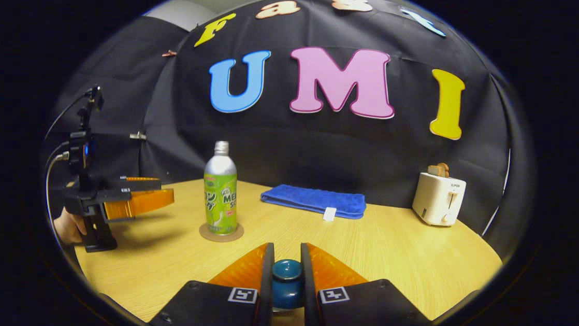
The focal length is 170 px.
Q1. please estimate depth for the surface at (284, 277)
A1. about 8.9 cm

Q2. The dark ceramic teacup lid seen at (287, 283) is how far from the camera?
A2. about 8.6 cm

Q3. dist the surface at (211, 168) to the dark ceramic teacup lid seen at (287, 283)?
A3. about 24.7 cm

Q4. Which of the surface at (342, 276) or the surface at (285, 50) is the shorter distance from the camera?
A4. the surface at (342, 276)

